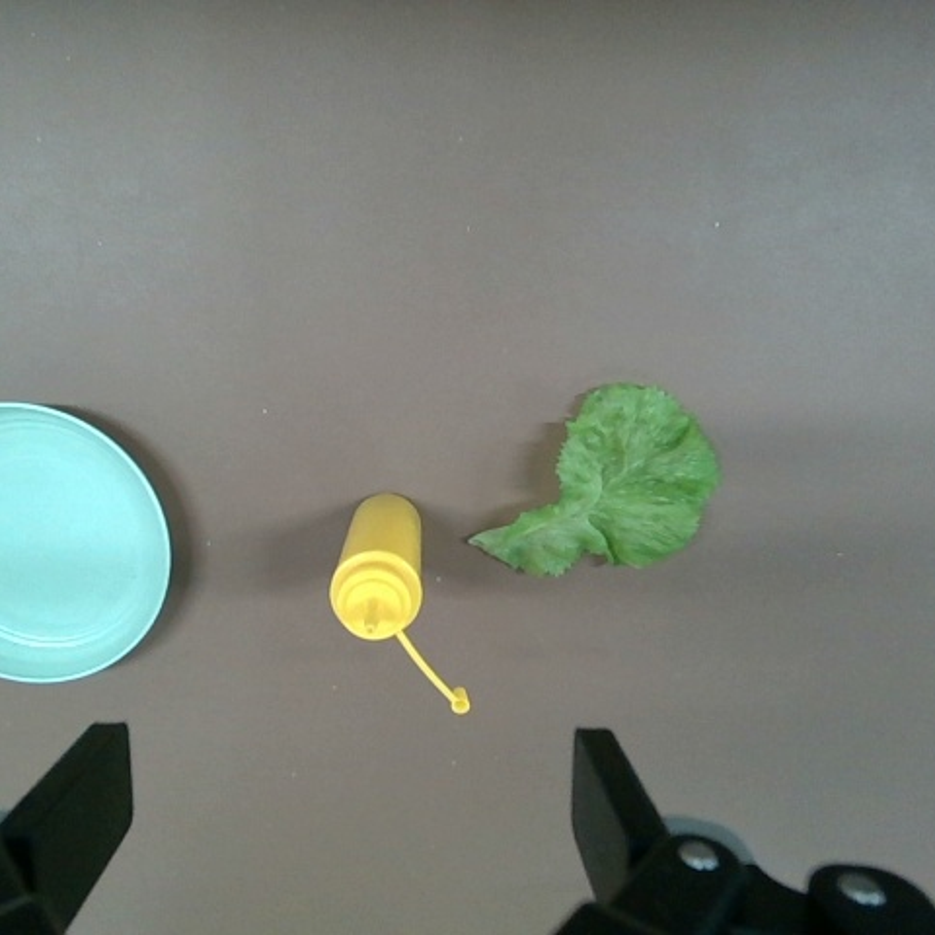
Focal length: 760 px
If a tape measure were stretched from the yellow squeeze bottle seen at (374, 589) to the green lettuce leaf, which way would it unroll in the image, right or left?
right
If the image were flipped left-to-right, on which side of the yellow squeeze bottle seen at (374, 589) would the green lettuce leaf be, right or left?
left
For a person standing where the camera is and facing the same way, which hand, left or right, is farther from the mint-green plate seen at (24, 536)?
right
Which side of centre, left or right, is the only one the mint-green plate seen at (24, 536) is present in?
left
